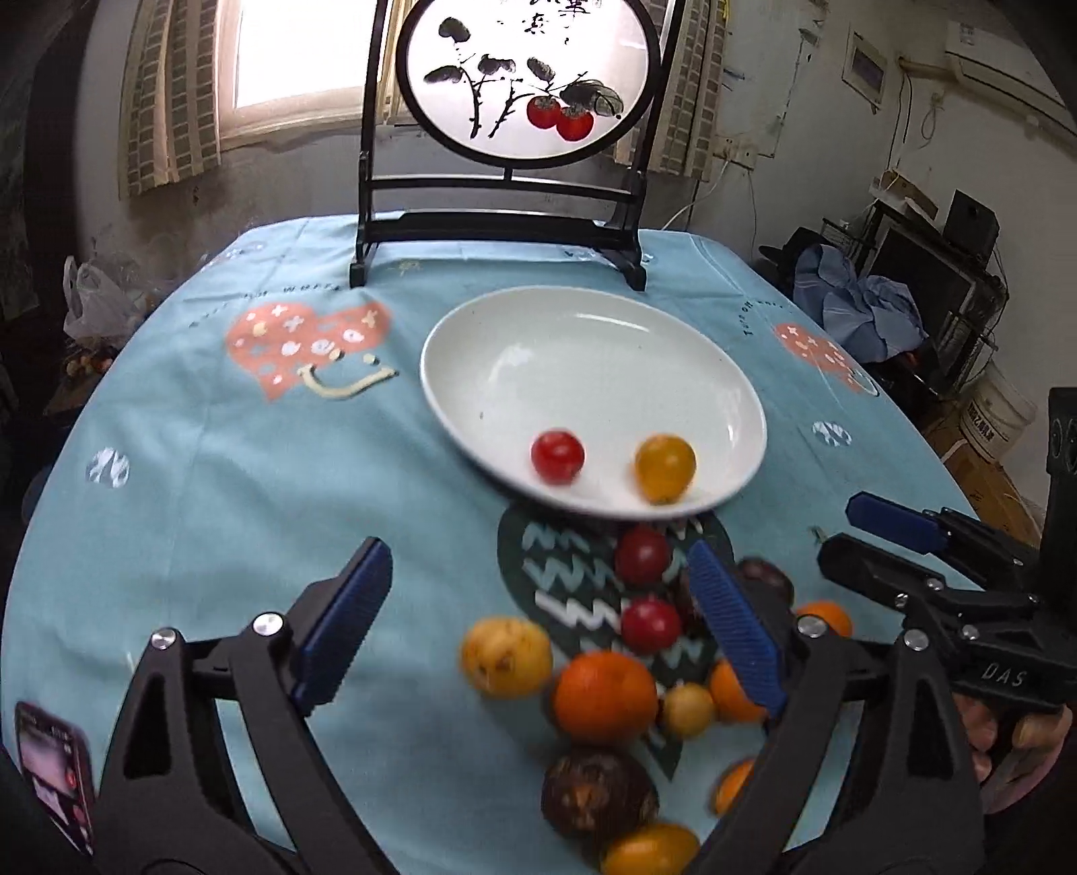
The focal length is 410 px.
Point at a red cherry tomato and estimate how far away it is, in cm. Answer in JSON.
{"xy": [557, 456], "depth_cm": 22.8}
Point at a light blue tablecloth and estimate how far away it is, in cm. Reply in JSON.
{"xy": [202, 472], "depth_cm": 20.0}
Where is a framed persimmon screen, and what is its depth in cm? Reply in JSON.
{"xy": [532, 81], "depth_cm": 35.0}
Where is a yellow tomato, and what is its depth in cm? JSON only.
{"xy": [665, 468], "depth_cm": 22.4}
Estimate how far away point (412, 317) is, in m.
0.35
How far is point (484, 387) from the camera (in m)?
0.30
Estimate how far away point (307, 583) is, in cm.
17.5
